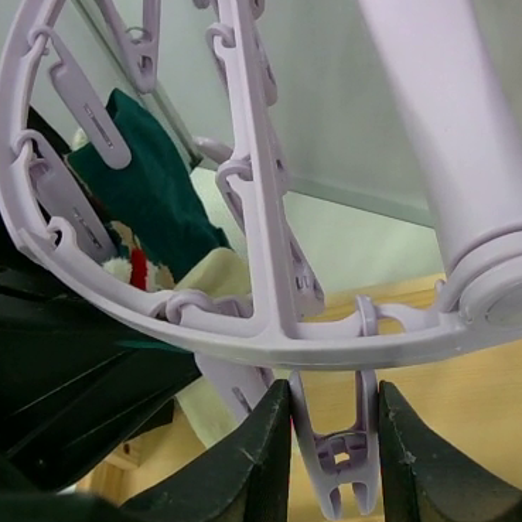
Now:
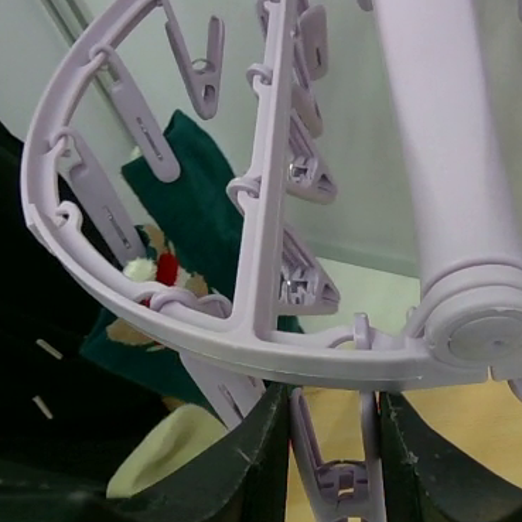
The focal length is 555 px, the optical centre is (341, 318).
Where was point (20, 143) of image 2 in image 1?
out of view
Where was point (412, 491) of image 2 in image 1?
on the gripper
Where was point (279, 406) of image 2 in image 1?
on the gripper
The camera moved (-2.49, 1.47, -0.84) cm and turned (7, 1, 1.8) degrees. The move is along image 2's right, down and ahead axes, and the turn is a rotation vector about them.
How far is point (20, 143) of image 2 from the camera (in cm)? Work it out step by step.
In image 1: out of view, so can't triangulate
Depth ≈ 42.5 cm
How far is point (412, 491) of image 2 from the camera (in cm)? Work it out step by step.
In image 1: it moves with the camera, so can't triangulate
Depth ≈ 8.0 cm
